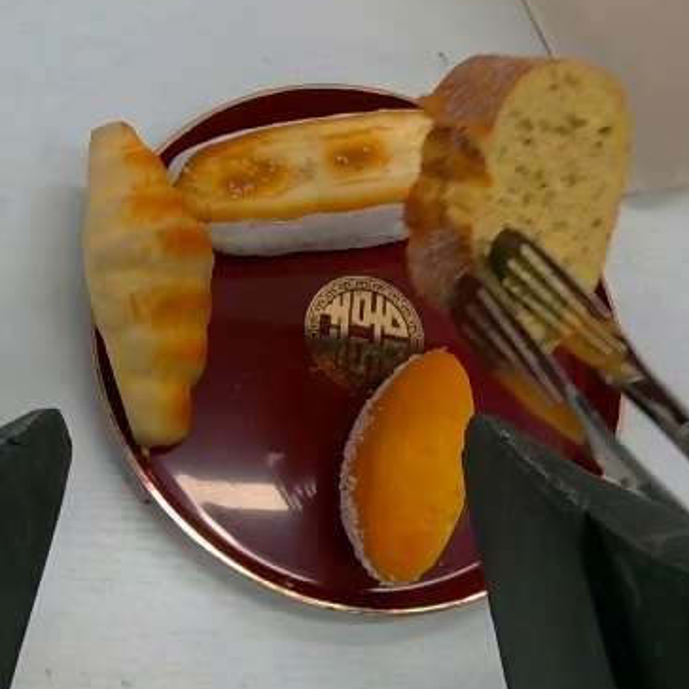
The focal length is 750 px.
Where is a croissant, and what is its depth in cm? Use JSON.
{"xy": [148, 254], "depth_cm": 32.2}
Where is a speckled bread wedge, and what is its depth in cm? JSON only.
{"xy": [527, 144], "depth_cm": 25.5}
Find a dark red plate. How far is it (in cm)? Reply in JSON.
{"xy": [247, 485], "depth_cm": 37.6}
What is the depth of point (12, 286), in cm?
38.7
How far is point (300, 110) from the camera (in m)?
0.438
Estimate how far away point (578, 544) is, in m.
0.090
